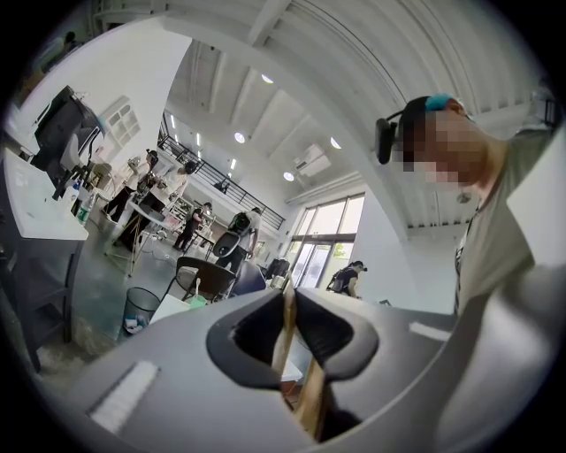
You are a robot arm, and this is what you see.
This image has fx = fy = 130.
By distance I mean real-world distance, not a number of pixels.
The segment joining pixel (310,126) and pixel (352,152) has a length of 3.65 m.
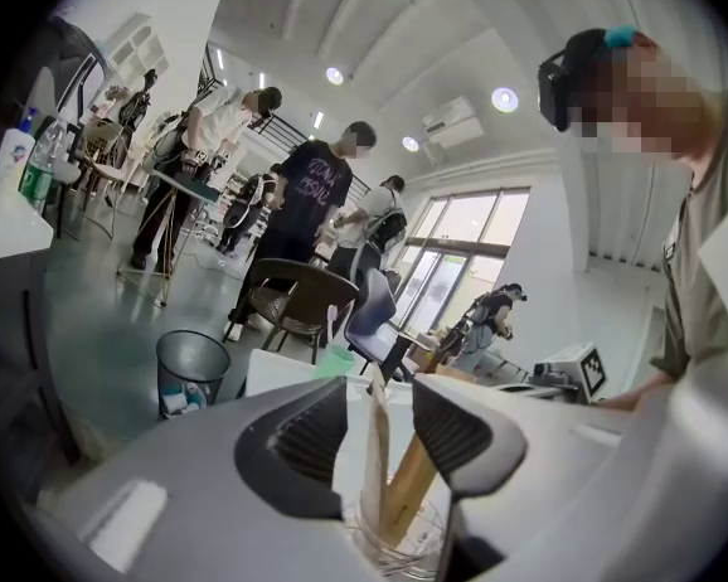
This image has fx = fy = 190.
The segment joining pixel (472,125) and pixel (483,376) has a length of 5.04 m.
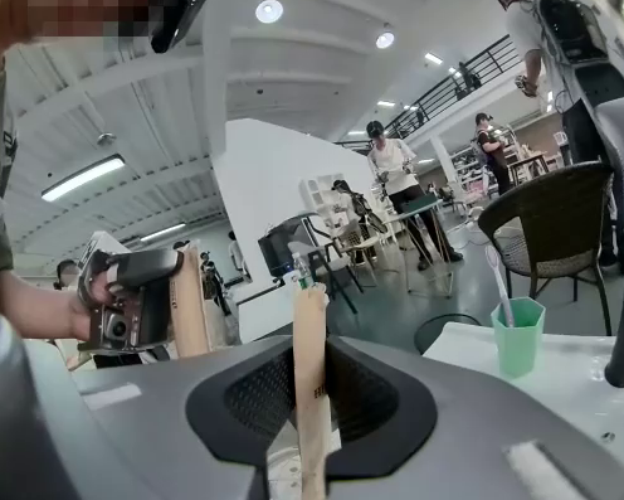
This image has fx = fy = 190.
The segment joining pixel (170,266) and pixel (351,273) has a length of 1.93 m.
